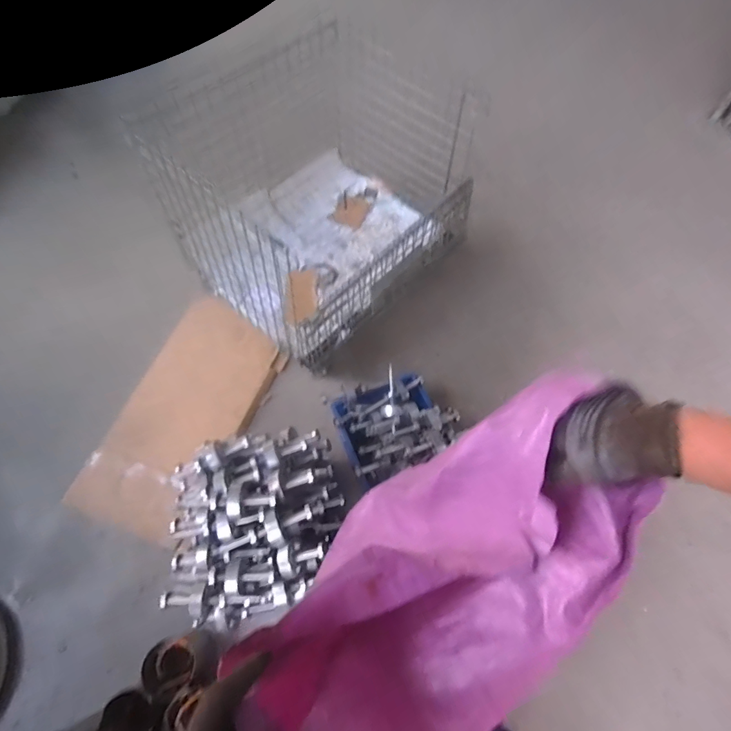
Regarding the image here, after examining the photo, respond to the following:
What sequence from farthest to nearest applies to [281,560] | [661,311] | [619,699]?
[661,311] > [619,699] > [281,560]

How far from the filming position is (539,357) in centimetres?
161.0

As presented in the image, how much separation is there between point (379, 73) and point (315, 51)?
0.259 meters

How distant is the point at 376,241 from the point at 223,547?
113.6 centimetres

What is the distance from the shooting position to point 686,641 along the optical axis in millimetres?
1127

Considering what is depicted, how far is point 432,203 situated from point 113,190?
1.644 m

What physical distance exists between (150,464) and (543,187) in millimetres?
2113

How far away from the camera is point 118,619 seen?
114.5 centimetres

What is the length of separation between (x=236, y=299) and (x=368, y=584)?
3.615 ft

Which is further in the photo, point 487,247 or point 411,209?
point 487,247

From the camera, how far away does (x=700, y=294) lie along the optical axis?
183.3 cm

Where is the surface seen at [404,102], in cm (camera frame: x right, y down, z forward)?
(13.0, -85.8, 138.1)

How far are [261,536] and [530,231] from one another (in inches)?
76.77

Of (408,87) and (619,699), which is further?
(408,87)

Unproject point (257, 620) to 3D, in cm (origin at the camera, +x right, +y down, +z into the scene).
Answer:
(-25.0, 59.5, 96.1)

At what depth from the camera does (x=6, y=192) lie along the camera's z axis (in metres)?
1.938

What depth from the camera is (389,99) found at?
141.4 centimetres

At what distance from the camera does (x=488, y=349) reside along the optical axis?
5.392ft

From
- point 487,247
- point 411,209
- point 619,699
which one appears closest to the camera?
point 619,699

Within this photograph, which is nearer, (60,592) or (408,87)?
(60,592)

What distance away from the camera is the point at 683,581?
3.816ft

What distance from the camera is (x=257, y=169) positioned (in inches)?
59.81

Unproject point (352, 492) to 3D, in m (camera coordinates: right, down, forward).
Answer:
(-0.039, 0.416, 1.354)
